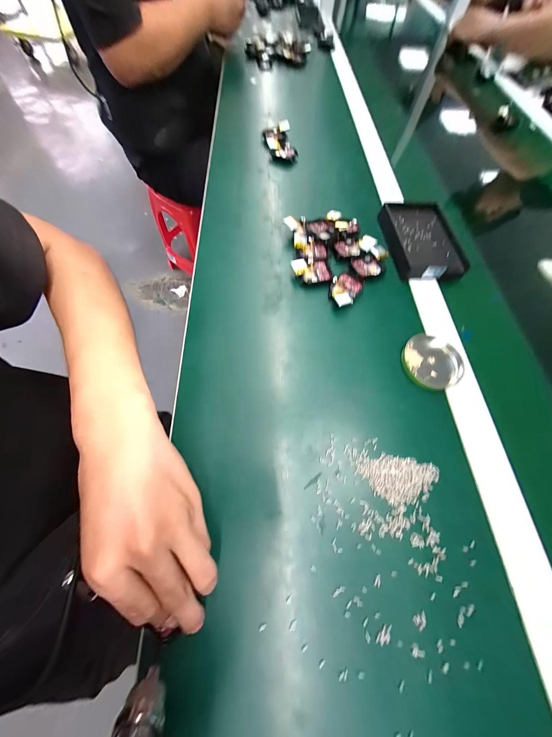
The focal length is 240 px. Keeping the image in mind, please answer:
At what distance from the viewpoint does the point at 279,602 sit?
0.627ft

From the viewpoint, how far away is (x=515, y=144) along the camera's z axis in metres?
0.759

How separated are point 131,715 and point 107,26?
36.80 inches

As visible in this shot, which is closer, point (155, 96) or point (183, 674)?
point (183, 674)

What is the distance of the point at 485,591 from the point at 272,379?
0.258m

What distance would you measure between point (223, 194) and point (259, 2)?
1.111m

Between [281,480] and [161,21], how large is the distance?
3.141ft

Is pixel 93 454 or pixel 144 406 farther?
pixel 144 406

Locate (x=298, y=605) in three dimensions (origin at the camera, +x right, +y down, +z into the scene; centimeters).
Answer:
(1.8, 18.9, 19.1)

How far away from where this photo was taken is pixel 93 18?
0.453 metres

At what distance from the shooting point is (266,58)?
2.062 feet

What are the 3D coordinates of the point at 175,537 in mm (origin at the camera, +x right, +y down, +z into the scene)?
(-65, 109, 155)

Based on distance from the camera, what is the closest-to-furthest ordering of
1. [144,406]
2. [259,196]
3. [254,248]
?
[144,406]
[254,248]
[259,196]

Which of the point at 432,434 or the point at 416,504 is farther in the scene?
the point at 432,434

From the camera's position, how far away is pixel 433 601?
0.194 m

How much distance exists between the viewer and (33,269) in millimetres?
207

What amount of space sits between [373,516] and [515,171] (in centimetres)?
128.2

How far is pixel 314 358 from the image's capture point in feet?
0.921

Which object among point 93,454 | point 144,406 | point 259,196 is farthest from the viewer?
point 259,196

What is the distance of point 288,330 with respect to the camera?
0.968ft

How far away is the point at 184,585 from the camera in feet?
0.529

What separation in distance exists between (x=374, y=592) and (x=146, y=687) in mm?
166

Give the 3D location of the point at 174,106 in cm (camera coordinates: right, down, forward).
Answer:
(-28.0, -72.1, 65.8)
